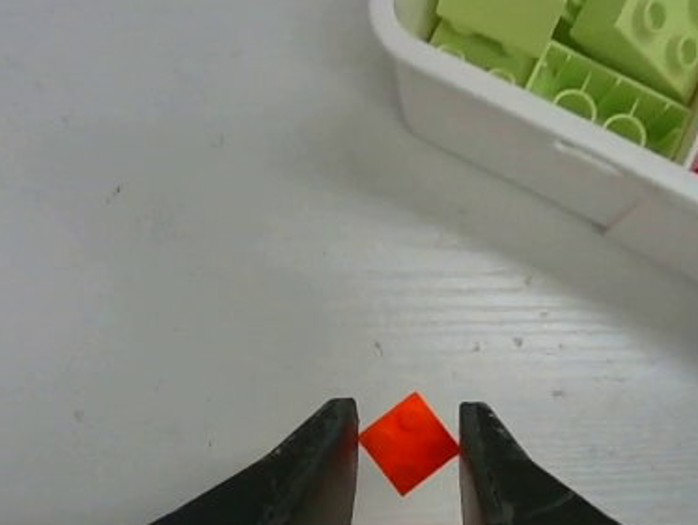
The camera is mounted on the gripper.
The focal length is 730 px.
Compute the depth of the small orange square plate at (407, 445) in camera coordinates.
approx. 5.9 in

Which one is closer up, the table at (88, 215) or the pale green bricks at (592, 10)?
the pale green bricks

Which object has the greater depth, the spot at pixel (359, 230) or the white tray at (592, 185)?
the spot at pixel (359, 230)

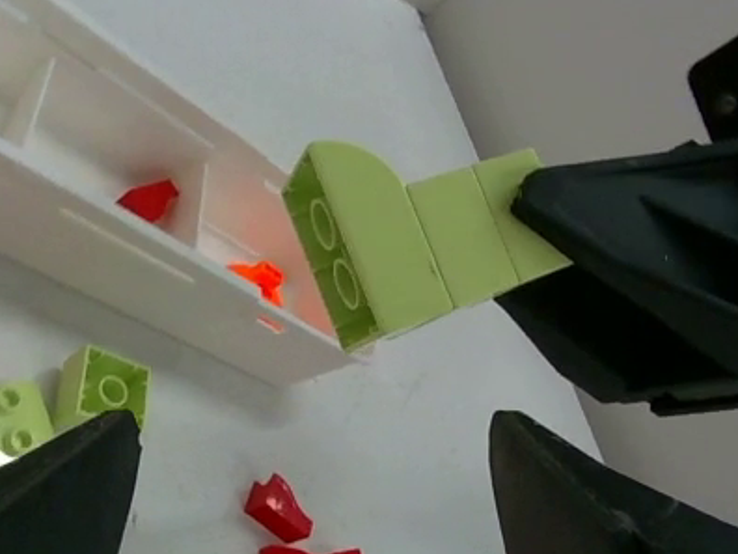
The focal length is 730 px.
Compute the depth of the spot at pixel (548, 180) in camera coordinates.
approx. 7.3 in

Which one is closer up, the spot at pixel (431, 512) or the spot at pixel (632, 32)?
the spot at pixel (431, 512)

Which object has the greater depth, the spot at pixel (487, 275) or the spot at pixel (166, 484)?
the spot at pixel (166, 484)

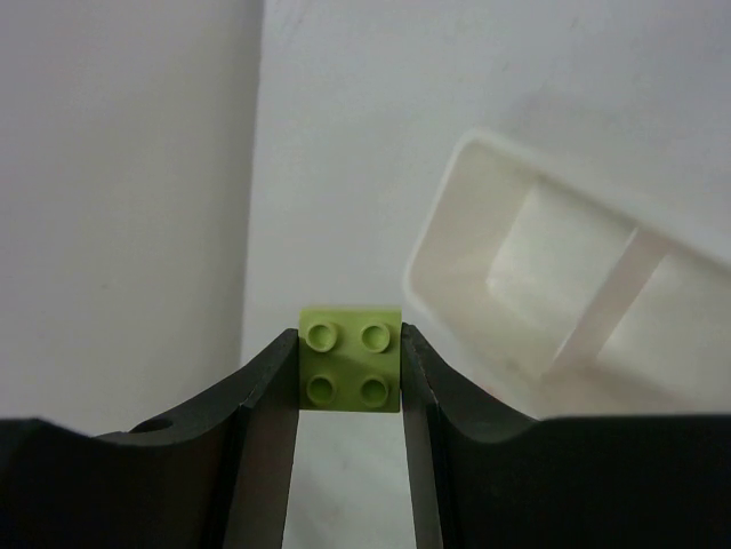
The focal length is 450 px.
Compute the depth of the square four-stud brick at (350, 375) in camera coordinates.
approx. 5.6 in

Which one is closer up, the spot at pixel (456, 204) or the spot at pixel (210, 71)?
the spot at pixel (456, 204)

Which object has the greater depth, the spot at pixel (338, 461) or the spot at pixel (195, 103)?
the spot at pixel (195, 103)

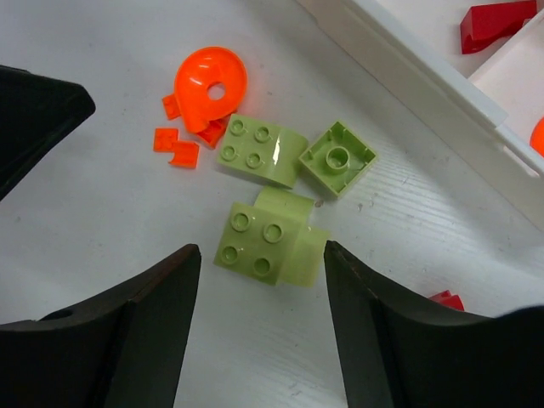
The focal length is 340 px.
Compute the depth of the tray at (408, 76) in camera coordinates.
approx. 6.5 in

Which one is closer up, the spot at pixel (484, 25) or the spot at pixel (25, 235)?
the spot at pixel (484, 25)

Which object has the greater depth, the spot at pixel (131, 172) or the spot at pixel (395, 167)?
the spot at pixel (131, 172)

